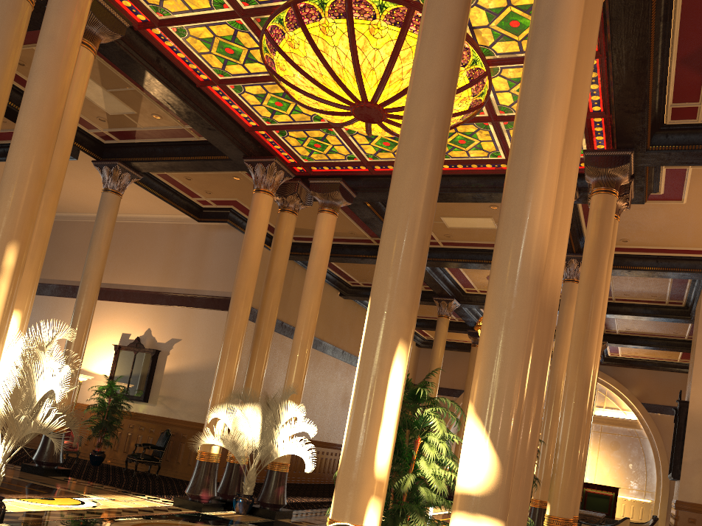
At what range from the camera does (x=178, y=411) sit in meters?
15.0

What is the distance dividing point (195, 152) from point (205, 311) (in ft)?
15.5

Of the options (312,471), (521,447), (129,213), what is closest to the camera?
(521,447)

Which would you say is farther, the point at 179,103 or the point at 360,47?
the point at 179,103

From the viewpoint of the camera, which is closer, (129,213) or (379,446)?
(379,446)

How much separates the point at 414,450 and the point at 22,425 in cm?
394

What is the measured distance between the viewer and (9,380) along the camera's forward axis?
21.2 feet

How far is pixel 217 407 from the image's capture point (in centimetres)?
1033

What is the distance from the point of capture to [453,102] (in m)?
4.83

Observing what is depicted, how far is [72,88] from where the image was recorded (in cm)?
784

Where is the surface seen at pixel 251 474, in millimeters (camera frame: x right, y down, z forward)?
(-1587, 3440, 10236)

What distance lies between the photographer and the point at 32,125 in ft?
21.2

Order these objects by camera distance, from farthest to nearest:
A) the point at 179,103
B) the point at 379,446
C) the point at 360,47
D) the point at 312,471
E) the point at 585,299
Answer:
the point at 312,471 → the point at 179,103 → the point at 585,299 → the point at 360,47 → the point at 379,446

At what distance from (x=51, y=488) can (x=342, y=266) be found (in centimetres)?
995

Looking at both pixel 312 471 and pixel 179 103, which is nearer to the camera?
pixel 179 103

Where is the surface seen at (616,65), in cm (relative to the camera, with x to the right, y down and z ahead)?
(286, -213, 721)

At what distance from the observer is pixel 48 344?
23.5 ft

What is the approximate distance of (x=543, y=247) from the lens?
4102 millimetres

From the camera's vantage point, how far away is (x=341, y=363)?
20682mm

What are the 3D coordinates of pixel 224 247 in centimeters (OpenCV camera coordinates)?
(-302, -34, 1596)

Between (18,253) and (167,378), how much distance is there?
9.71m

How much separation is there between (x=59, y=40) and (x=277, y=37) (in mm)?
2471

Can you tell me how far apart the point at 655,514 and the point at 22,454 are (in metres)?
20.2
